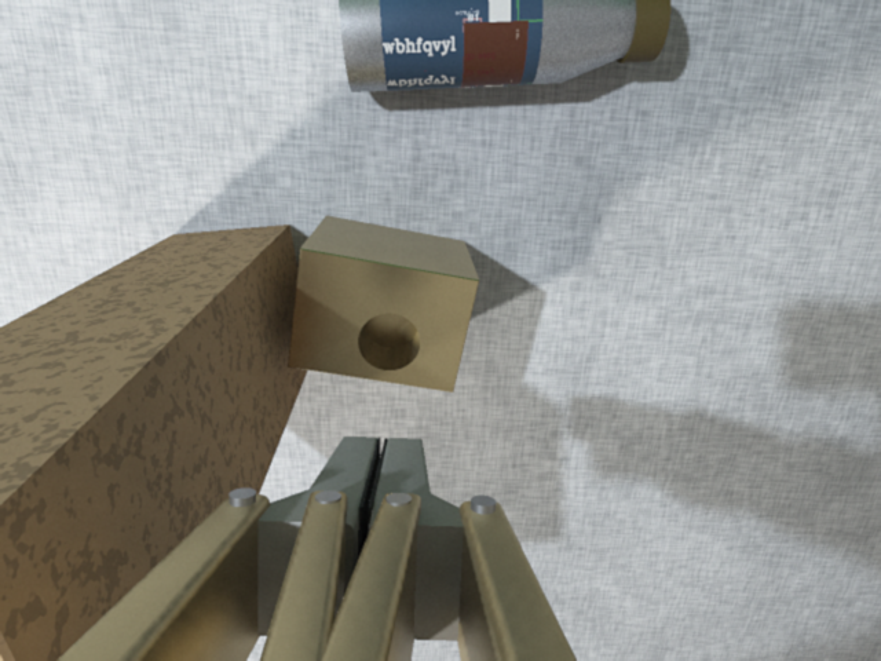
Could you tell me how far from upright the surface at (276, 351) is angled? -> Roughly 0 deg.
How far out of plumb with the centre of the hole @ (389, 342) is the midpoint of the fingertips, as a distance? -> Roughly 2 millimetres.
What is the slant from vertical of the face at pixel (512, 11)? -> Roughly 82 deg.
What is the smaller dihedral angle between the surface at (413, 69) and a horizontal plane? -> Roughly 44 deg.
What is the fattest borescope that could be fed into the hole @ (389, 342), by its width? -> Roughly 25 millimetres.
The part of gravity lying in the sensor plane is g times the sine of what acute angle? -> Roughly 22 deg.
